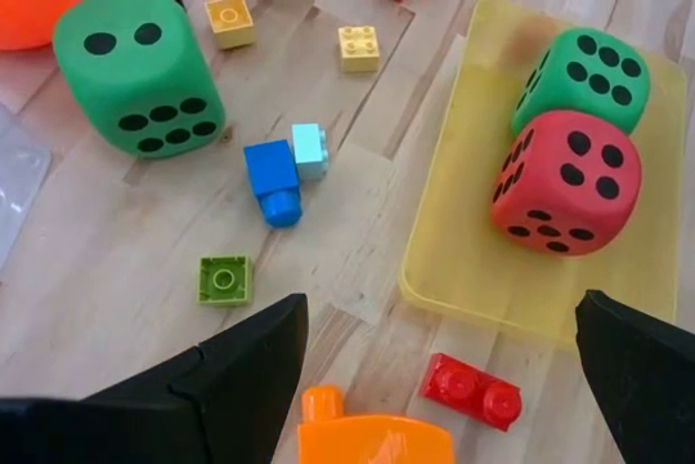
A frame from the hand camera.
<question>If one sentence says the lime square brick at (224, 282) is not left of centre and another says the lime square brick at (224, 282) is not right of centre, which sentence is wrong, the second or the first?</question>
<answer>the first</answer>
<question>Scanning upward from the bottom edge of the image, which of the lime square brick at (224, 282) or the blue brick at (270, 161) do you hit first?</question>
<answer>the lime square brick</answer>
